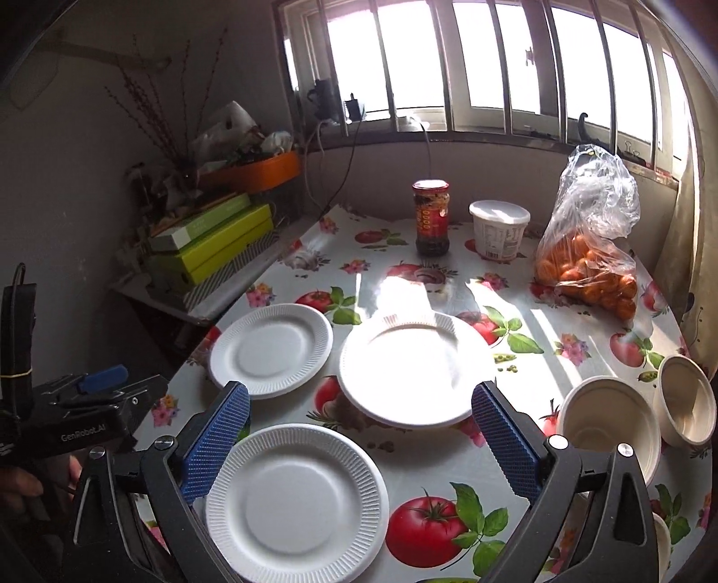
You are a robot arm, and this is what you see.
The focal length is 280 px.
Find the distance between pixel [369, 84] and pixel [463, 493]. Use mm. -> 839 millimeters
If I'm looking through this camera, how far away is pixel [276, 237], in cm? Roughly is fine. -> 69 centimeters
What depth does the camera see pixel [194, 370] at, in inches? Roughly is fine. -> 14 inches
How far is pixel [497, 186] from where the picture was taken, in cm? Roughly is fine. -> 55 centimeters
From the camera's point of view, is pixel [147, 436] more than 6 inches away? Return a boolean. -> true
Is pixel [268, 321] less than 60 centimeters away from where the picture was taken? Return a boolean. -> true
